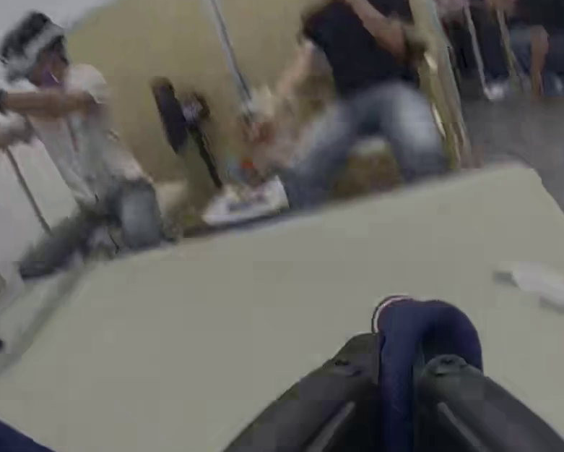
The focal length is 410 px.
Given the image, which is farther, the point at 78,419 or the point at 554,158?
the point at 554,158

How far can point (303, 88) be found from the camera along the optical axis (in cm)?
159.0

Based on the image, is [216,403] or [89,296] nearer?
[216,403]

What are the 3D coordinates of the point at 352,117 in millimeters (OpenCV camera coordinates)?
(240, -381, 1398)

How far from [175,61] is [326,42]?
914mm

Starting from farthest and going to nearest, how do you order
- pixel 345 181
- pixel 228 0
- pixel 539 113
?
pixel 539 113
pixel 228 0
pixel 345 181

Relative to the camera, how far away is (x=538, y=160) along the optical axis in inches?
69.76

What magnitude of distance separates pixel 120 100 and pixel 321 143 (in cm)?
136.9

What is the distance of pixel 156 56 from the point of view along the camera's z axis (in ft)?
6.625

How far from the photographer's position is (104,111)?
1477mm

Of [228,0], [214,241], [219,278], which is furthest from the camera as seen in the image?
[228,0]

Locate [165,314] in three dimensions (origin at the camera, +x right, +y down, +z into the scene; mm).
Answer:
(-267, 198, 906)

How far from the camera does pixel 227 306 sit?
2.747ft

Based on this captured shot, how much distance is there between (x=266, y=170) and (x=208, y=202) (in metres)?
0.307

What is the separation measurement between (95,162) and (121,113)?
2.501 feet

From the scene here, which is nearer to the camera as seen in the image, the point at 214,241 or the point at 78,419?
the point at 78,419

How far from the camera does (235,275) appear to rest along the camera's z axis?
0.932 metres

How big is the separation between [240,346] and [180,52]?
173.2 cm

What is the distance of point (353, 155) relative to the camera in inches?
55.61

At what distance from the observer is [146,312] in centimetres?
94.5

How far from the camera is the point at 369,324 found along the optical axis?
63.0cm

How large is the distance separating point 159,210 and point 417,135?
91.0cm

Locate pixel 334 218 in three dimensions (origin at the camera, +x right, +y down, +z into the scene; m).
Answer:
(0.127, -0.017, 0.994)
